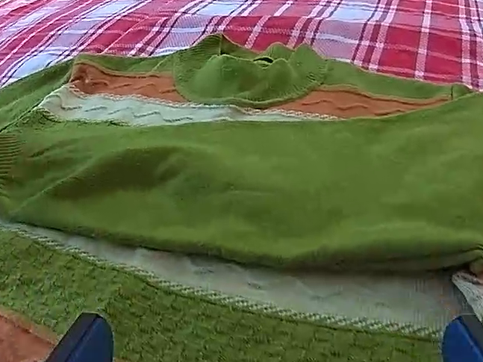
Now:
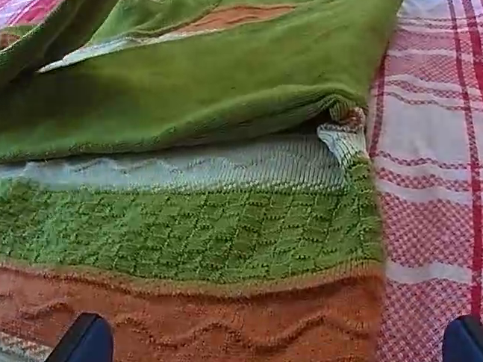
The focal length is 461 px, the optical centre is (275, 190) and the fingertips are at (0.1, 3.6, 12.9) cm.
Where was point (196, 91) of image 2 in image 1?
[329, 205]
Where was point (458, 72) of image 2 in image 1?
out of view
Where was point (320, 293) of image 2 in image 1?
out of view
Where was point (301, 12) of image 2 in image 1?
[417, 117]
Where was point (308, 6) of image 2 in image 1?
[423, 109]
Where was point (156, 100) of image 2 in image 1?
[286, 206]
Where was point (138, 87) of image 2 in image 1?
[263, 183]
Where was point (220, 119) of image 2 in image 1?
[366, 252]
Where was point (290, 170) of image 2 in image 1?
[429, 315]
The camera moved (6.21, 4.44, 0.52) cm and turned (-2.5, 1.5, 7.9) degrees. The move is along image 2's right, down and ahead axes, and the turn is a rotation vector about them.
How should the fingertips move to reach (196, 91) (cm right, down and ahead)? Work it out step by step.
Match in image 1: (329, 205)
Lens distortion: small
Without the rotation = (329, 205) rotated by (2.5, -1.5, -7.9) degrees = (317, 178)
Shift in x = 317 − 196 = 121 px
Pixels from centre = 317 − 275 = 42 px
Depth = (focal length × move right − pixels from centre × move ahead) ÷ shift = (461 × 6.21 − 42 × 0.52) ÷ 121 = (2862.81 − 21.84) ÷ 121 = 2840.97 ÷ 121 = 23.5 cm
Right of the camera ≈ -4.1 cm
Down from the camera ≈ -5.2 cm
From the fingertips = (right, down, depth) − fingertips = (-4.1, -5.2, 23.5) − (0.1, 3.6, 12.9) = (-4.2, -8.8, 10.6) cm
Would closing now pinch that exact spot? no
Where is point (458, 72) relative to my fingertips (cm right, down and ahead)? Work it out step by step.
Match in image 1: out of view, so can't triangulate
Depth by eye ≈ 23.6 cm
Right of the camera ≈ 10.2 cm
Down from the camera ≈ -6.6 cm
From the fingertips = (right, down, depth) − fingertips = (10.2, -6.6, 23.6) − (0.1, 3.6, 12.9) = (10.1, -10.2, 10.7) cm
Would closing now pinch that exact spot? no
